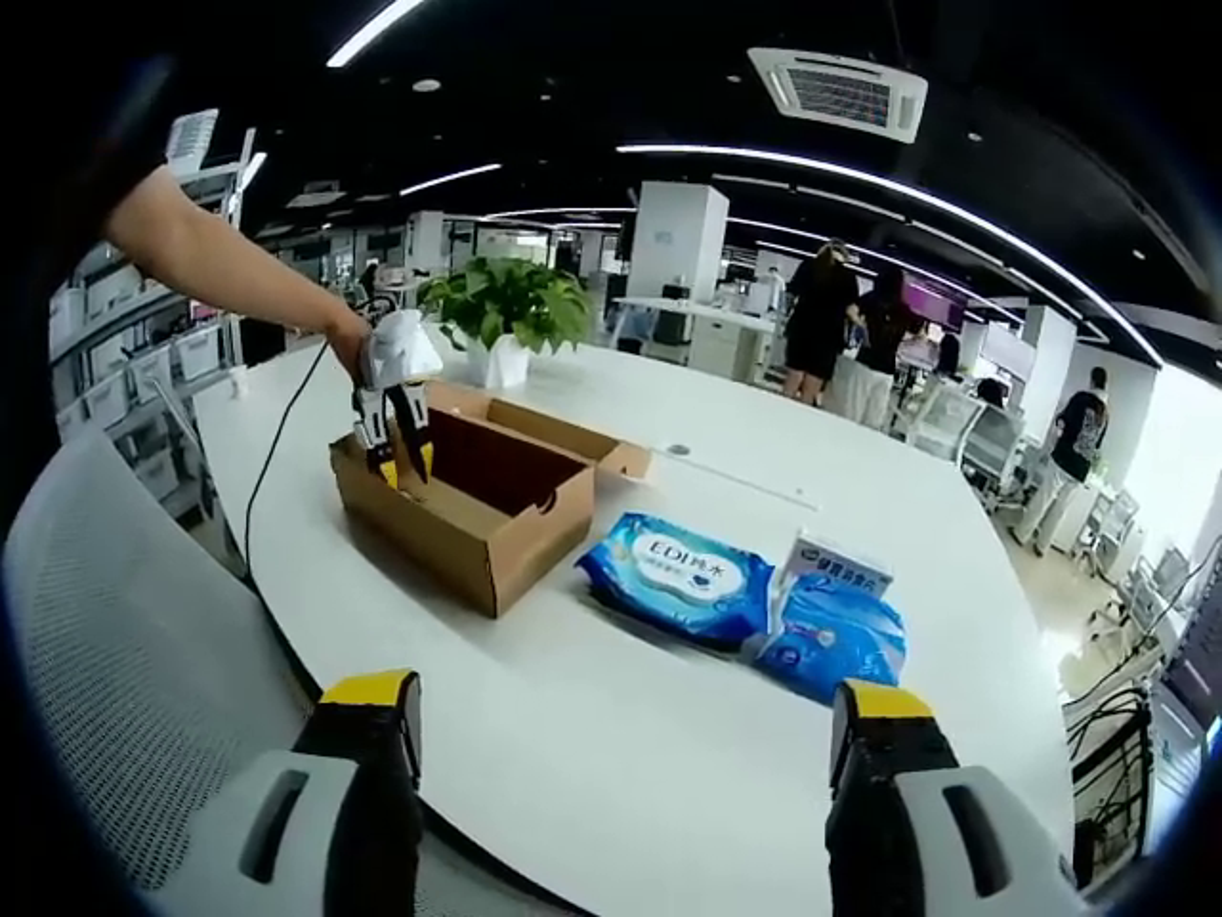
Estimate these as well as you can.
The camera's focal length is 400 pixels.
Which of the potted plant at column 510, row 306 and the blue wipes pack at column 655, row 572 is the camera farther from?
Between the potted plant at column 510, row 306 and the blue wipes pack at column 655, row 572, the one lying at greater depth is the potted plant.
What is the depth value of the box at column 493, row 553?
The range from the camera to the box at column 493, row 553 is 296 millimeters.
